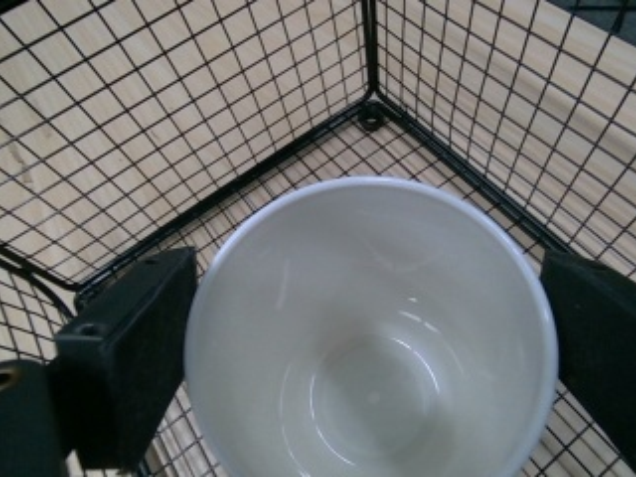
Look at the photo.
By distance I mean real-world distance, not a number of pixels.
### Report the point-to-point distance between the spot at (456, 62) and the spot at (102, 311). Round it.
26 cm.

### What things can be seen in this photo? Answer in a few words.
A bowl-like cup, a wire basket, gripper fingers

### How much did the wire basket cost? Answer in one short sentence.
I can't tell its price from the photo.

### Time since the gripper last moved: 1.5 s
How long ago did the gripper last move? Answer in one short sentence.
The gripper last moved 1.5 s ago.

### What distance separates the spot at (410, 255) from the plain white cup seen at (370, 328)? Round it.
3 cm.

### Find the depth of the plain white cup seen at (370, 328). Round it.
13 cm.

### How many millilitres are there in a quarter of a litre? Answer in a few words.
250 millilitres

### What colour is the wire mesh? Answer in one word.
Black

